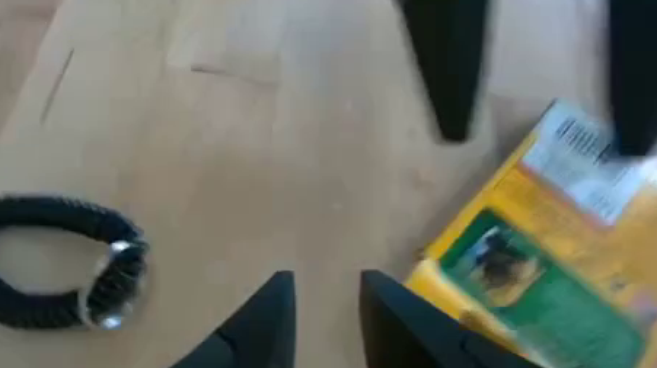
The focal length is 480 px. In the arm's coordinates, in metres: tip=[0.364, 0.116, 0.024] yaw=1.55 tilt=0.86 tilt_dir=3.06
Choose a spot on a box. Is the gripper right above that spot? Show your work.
Box: pixel (565, 285)
Going straight down, the gripper lands at: (317, 339)
Offset right in the image ≈ 0.079 m
Offset up in the image ≈ 0.017 m
Image right, in the arm's axes = (cos(yaw), sin(yaw)) = (cos(1.55), sin(1.55)) = (0.021, 1.000)
Image up, in the arm's axes = (-sin(yaw), cos(yaw)) = (-1.000, 0.021)
Move = offset right × image right + offset up × image up = 0.079 × (0.021, 1.000) + 0.017 × (-1.000, 0.021) = (-0.015, 0.079) m
Target = tip + move = (0.364, 0.116) + (-0.015, 0.079) = (0.349, 0.195) m
Length of the move = √((-0.015)² + 0.079²) = 0.080 m
Lined up (within 0.02 m)? 0.080 ≥ 0.02, so no
